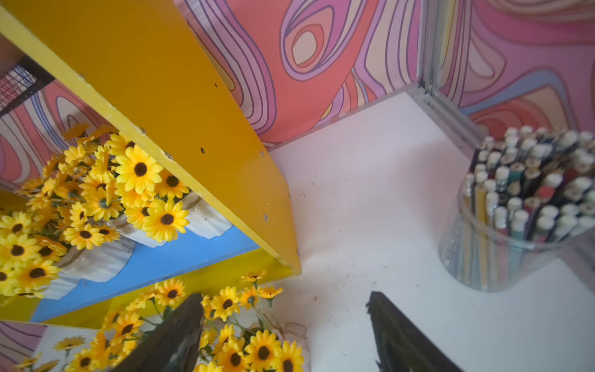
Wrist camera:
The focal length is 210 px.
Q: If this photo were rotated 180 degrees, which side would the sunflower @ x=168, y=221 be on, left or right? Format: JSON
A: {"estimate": "right"}
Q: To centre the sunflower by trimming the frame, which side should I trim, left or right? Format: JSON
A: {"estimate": "right"}
